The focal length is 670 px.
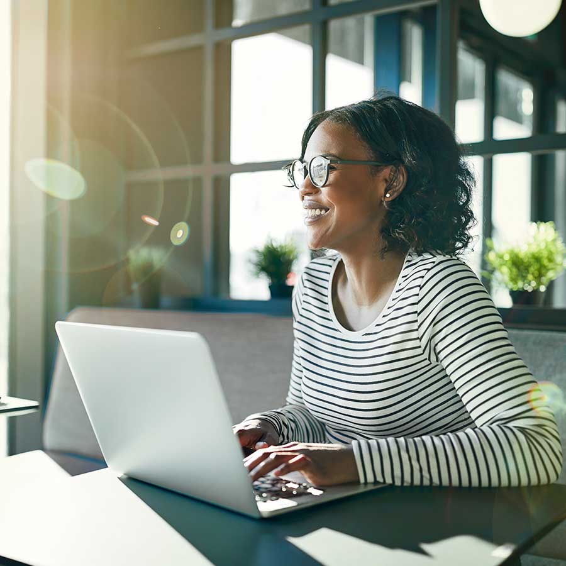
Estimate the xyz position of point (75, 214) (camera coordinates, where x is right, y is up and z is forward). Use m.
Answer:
(-0.90, 0.30, 2.90)

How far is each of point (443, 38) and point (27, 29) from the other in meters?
1.79

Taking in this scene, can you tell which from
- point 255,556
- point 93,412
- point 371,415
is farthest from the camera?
point 371,415

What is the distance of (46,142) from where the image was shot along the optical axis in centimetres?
284

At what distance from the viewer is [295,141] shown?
8.97 feet

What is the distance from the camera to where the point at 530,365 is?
1.59m

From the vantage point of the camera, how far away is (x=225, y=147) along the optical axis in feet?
9.27

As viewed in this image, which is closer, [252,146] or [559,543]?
[559,543]

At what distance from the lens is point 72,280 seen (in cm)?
289

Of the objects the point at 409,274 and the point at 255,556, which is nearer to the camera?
the point at 255,556

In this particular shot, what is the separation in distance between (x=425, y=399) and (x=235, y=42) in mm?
2029

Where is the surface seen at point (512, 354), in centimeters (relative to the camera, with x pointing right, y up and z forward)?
(36, -11, 106)

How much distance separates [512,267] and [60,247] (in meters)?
1.89

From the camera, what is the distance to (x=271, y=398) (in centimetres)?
197

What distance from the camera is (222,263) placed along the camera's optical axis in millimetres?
2814

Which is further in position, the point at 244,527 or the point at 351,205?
the point at 351,205

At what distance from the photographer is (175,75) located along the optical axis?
2.94m

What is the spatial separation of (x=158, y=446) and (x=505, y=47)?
351cm

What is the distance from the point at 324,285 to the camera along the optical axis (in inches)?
59.2

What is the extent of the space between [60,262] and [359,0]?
5.33 feet

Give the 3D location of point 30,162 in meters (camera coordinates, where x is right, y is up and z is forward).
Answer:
(-1.08, 0.51, 2.85)

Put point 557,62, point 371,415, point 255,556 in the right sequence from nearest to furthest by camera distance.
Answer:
point 255,556
point 371,415
point 557,62

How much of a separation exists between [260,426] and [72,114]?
6.99ft
